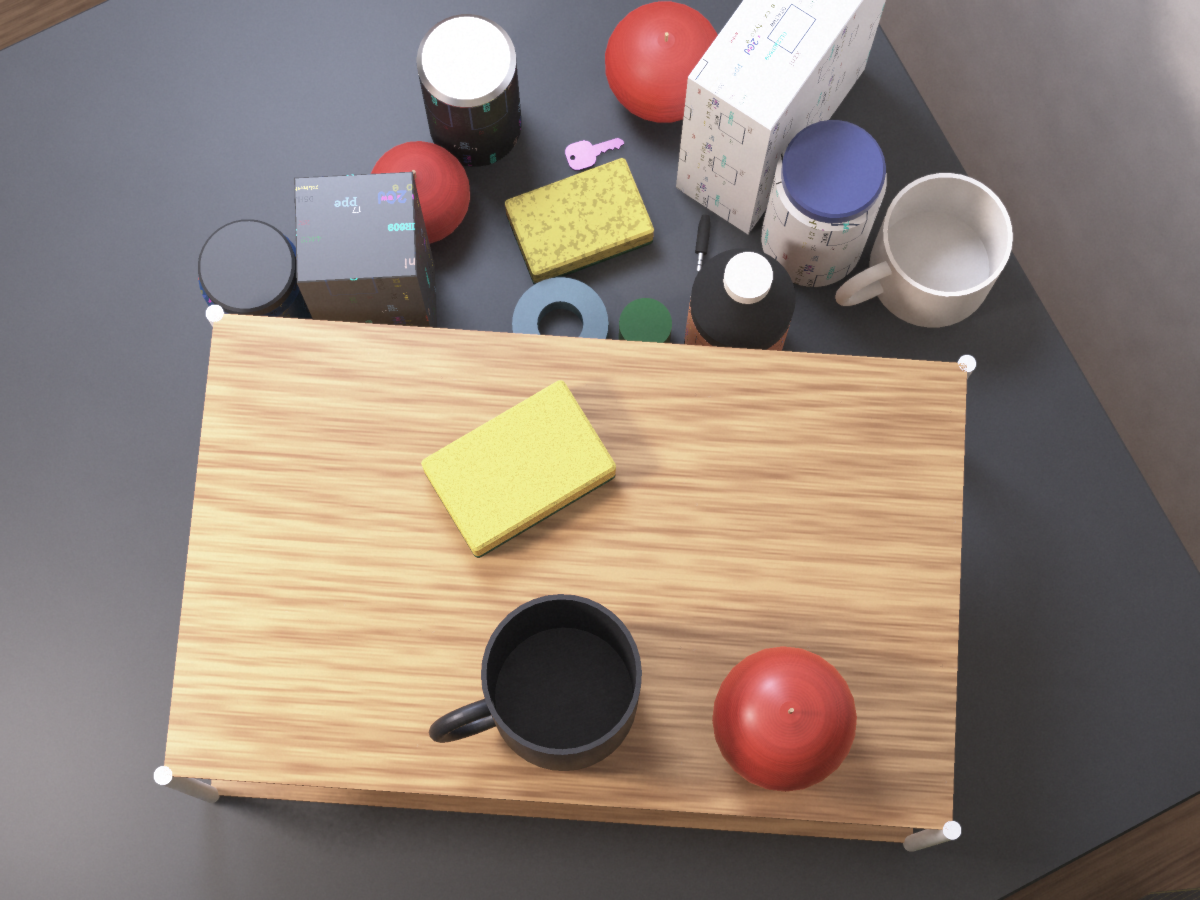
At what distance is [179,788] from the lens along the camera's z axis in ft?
4.391

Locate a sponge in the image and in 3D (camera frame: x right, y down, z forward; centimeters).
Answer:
[519, 468], at (-4.8, 1.1, 131.3)

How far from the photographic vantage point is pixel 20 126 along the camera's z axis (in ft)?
5.149

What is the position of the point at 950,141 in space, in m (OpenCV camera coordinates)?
(0.348, -0.306, 2.182)

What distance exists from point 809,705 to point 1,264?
26.79 inches

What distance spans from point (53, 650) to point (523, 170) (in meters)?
0.466

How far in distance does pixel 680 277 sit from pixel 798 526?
0.911ft

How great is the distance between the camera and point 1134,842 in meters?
2.091

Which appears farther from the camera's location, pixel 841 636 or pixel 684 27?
pixel 684 27

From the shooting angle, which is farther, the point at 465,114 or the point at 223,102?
the point at 223,102

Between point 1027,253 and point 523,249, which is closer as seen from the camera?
point 523,249

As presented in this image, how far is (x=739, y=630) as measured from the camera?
4.331ft

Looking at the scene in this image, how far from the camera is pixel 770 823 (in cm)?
145.7

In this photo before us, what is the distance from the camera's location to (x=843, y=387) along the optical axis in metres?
1.354

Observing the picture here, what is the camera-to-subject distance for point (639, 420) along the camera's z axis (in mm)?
1349

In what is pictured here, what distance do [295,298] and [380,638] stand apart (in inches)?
9.83

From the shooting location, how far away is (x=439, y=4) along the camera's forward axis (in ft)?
5.220

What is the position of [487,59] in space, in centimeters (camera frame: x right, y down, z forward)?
(-7.4, -25.8, 145.2)
